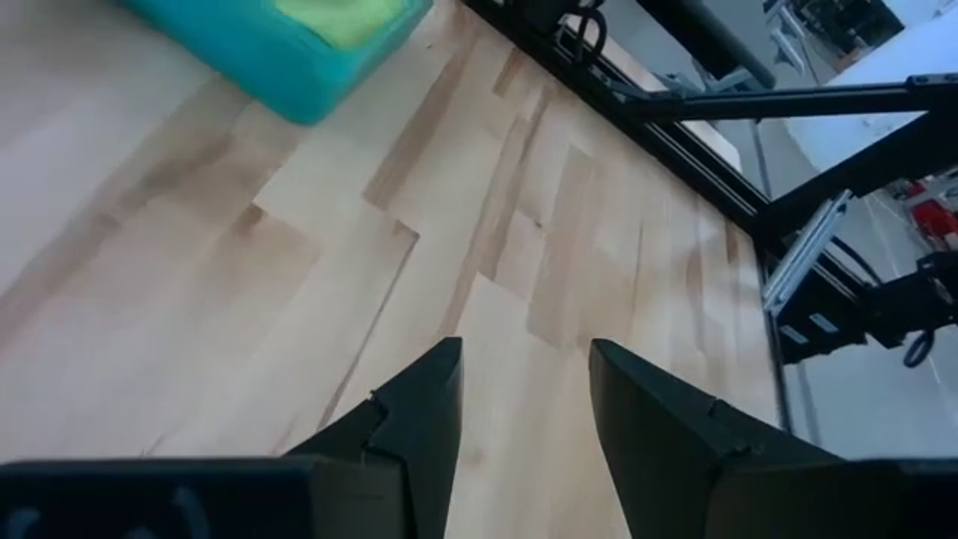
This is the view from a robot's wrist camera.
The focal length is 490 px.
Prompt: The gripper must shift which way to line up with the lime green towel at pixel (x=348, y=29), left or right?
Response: It's left for the lime green towel at pixel (x=348, y=29).

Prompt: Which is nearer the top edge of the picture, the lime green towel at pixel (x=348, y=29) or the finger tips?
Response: The lime green towel at pixel (x=348, y=29) is nearer the top of the picture than the finger tips.

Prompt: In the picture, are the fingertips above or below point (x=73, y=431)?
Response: In the picture, the fingertips are above point (x=73, y=431).

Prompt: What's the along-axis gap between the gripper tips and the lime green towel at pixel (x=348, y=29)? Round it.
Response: Approximately 8 inches.

